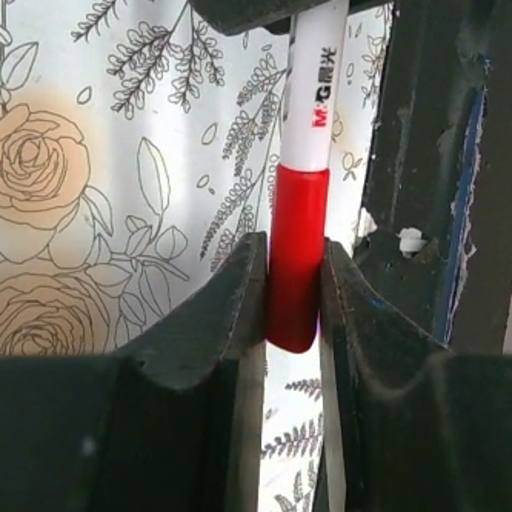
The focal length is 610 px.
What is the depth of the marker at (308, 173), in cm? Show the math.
Real size ≈ 1.0 cm
Edge pixels: (277, 170), (328, 175)
Apparent size = √((328 − 277)² + (175 − 170)²) = 51 px
Distance = focal length × real size / apparent size = 610 × 1.0 / 51 = 12.0 cm
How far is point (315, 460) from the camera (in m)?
0.210
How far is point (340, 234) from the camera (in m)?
0.208
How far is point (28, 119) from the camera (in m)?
0.133
